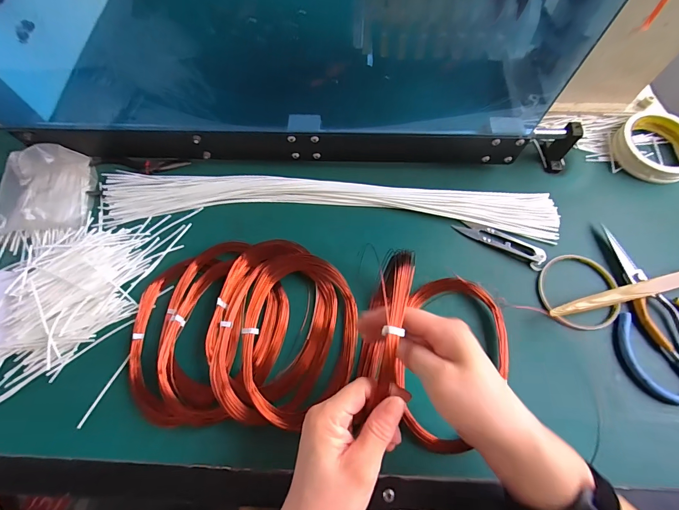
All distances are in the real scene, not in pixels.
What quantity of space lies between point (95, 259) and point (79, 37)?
0.408 meters

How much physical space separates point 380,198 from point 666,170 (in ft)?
1.122

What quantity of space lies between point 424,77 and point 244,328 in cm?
42.7

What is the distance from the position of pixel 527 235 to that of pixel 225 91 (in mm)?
438

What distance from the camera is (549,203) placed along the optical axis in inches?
16.07

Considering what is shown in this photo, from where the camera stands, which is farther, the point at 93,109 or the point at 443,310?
the point at 93,109

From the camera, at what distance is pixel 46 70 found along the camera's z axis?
491 mm

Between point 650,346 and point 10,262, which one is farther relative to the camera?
point 10,262

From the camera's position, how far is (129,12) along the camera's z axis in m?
0.552

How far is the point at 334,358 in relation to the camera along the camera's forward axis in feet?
1.136

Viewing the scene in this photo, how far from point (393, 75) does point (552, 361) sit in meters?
0.427

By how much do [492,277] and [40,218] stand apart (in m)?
0.529

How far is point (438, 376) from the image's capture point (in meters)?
0.228

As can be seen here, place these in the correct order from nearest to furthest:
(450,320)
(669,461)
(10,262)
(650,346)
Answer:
(450,320) → (669,461) → (650,346) → (10,262)

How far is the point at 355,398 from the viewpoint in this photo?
24.5 centimetres

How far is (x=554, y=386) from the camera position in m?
0.342

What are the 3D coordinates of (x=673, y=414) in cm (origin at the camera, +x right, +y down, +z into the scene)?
(31.6, 15.1, 32.5)

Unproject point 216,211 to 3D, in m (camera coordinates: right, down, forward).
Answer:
(-0.149, -0.053, 0.417)

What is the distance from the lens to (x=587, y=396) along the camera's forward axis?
33.0 cm

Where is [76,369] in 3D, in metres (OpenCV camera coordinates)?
(-0.269, 0.117, 0.353)

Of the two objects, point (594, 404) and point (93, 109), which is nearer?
point (594, 404)

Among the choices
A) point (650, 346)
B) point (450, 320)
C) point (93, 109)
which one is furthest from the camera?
point (93, 109)

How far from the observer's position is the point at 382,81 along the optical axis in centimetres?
51.1
